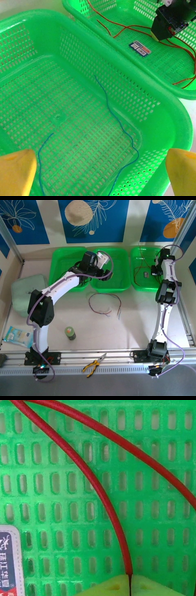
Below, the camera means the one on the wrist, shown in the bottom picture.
> how far away is point column 47, row 550 from the camera in this shot
(A) 9.8 cm (B) 6.4 cm
A
> Okay, point column 98, row 594 versus point column 98, row 579: which one's closer to the camera?
(A) point column 98, row 579 (B) point column 98, row 594
B
> Checking: how far is point column 174, row 478 from point column 90, row 501?
(A) 3.5 cm (B) 6.5 cm
A
> Looking at this photo, what's the depth of point column 174, row 478?
(A) 4.3 cm (B) 8.6 cm (C) 6.1 cm (D) 3.0 cm
B
> I'm checking: point column 90, row 501 further than 14 cm from the camera?
(A) No (B) Yes
A
